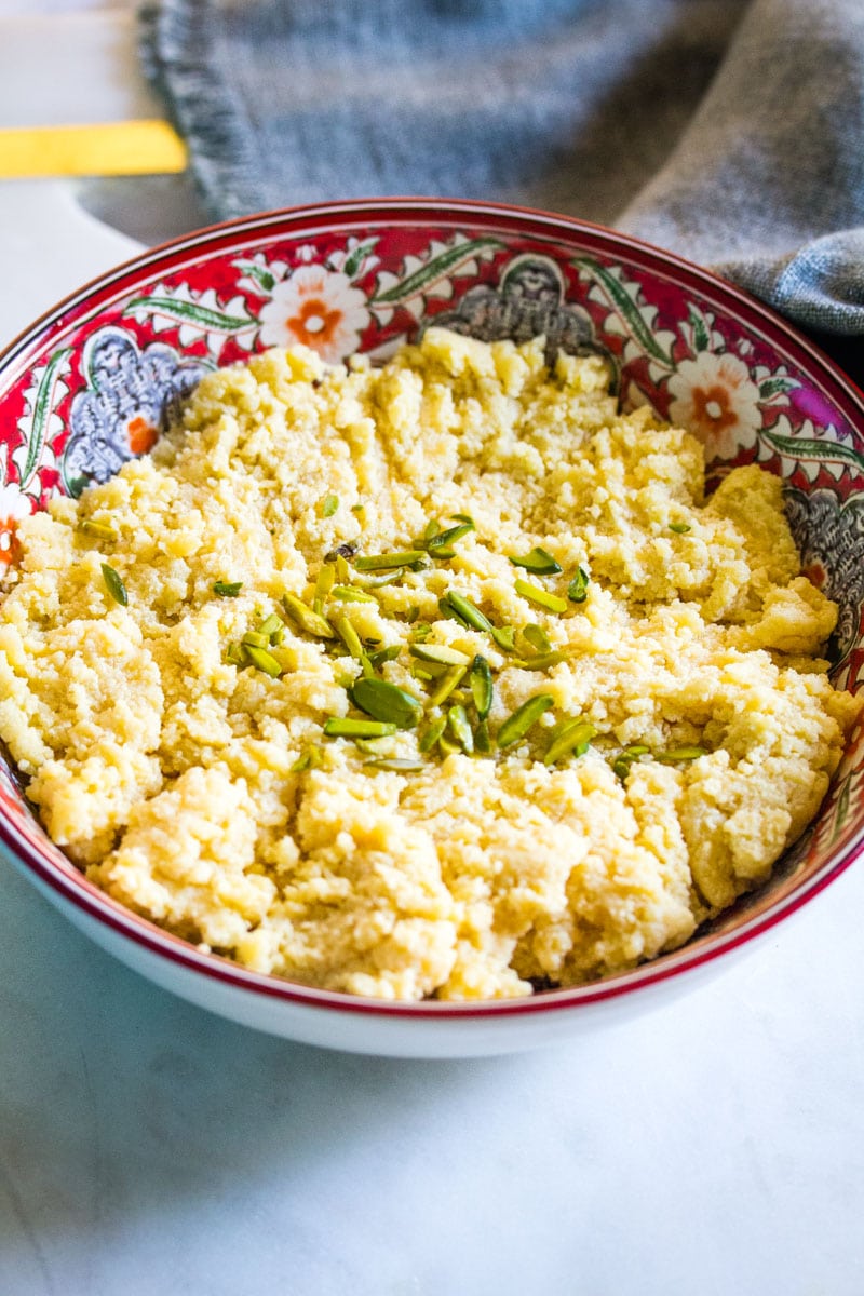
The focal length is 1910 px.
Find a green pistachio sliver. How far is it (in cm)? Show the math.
Pixel: (358, 727)
Edges: (324, 726), (396, 728)
Size in pixels = sqrt((396 - 324)^2 + (728 - 726)^2) = 72 px
True size ≈ 1.4 cm
Distance from the camera = focal length * true size / size in pixels = 1910 * 1.4 / 72 = 37.1 cm
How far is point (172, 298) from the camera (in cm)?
43.0
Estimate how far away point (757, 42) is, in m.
0.514
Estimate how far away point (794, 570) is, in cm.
41.3
